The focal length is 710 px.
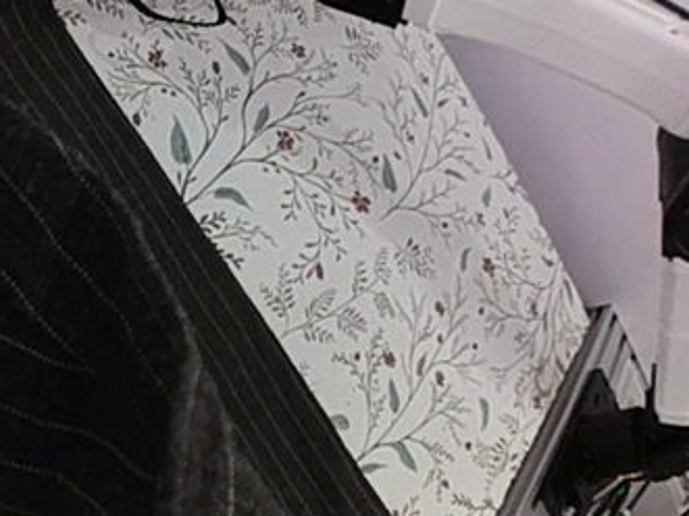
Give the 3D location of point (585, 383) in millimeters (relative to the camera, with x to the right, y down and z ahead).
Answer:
(247, 125, 688)

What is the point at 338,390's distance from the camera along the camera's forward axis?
1.438ft

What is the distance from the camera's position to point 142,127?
15.54 inches

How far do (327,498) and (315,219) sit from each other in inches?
7.25

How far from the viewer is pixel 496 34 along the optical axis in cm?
35.3

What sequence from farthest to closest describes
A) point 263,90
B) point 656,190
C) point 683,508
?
point 683,508
point 656,190
point 263,90

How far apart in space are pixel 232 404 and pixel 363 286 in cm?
15.2

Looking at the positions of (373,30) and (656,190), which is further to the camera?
(656,190)

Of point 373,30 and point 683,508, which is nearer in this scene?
point 373,30

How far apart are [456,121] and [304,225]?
0.877 ft

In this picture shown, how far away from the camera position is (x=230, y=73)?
46.1 centimetres

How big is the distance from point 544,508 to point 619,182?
0.35 m

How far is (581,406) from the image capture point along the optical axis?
65.8cm

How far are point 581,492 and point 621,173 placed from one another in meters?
0.33

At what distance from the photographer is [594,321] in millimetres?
773

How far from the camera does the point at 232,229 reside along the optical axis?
41.9cm

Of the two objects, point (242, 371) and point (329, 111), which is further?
point (329, 111)

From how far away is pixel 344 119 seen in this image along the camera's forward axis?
53.8 cm

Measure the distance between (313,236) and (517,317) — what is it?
25.0 centimetres

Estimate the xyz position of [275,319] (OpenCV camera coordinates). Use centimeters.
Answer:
(-4.1, 3.6, 41.9)

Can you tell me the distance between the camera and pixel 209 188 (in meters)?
0.42

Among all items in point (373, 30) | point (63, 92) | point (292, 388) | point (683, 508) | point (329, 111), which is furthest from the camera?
point (683, 508)

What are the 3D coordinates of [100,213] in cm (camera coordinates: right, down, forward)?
(-4.6, -0.9, 13.0)
